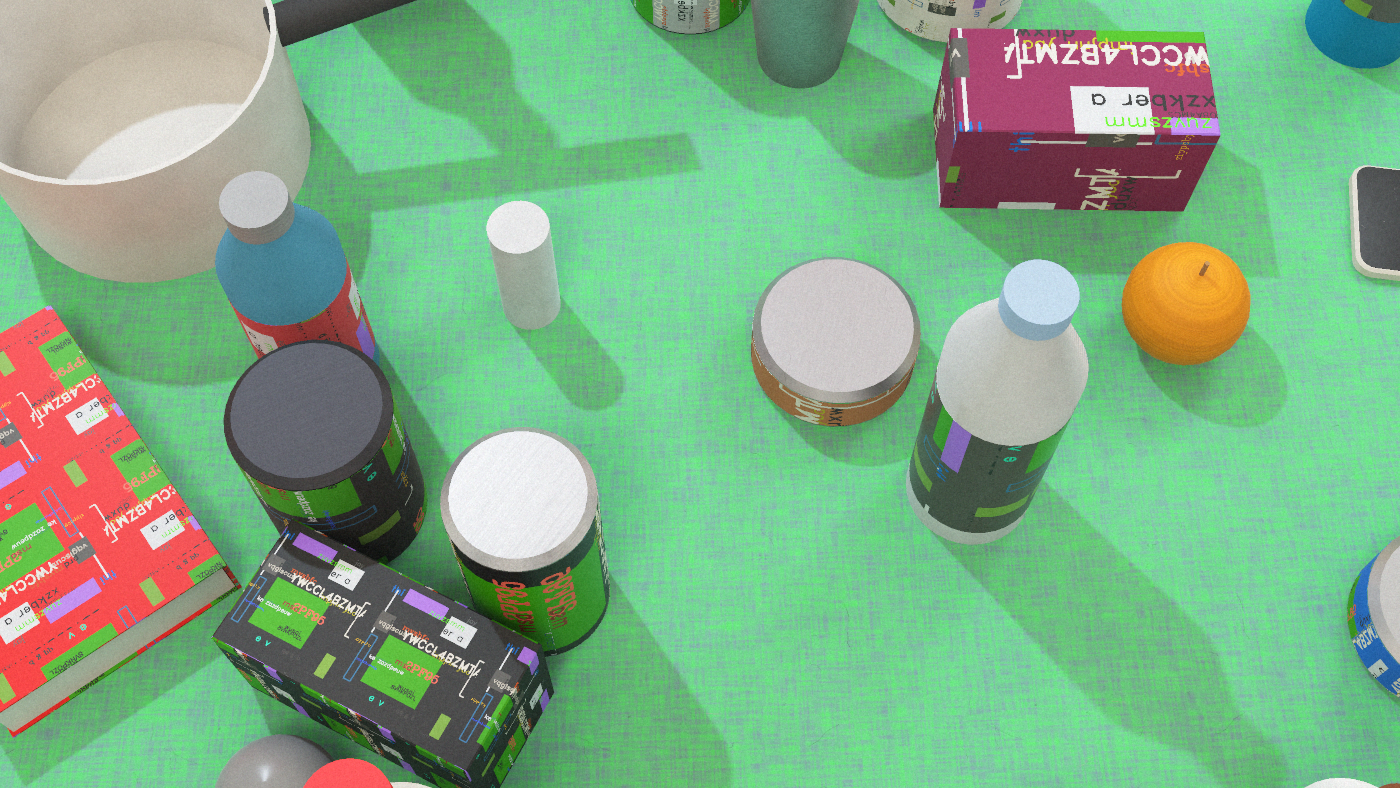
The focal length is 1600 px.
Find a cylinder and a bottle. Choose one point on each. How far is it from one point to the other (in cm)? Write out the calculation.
Cylinder: at (524, 264), depth ≈ 78.7 cm
Bottle: at (286, 270), depth ≈ 71.9 cm
Difference in the image plane ≈ 10.0 cm
Depth difference = 78.7 - 71.9 = 6.8 cm
Straight-line distance = √(difference in the image plane² + depth difference²) = √(10.0² + 6.8²) = 12.1 cm
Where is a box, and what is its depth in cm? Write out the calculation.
Position in the image: (1073, 119)
Edges: (934, 117), (1218, 122)
Apparent span = √((1218 - 934)² + (122 - 117)²) = 284 px
Real span ≈ 14.7 cm
Distance = focal length · real span / apparent span = 1600 · 14.7 / 284 = 82.8 cm
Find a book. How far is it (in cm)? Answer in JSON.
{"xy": [83, 530], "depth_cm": 75.8}
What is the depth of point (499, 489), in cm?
66.9
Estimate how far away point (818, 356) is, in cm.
79.8
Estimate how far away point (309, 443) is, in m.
0.692
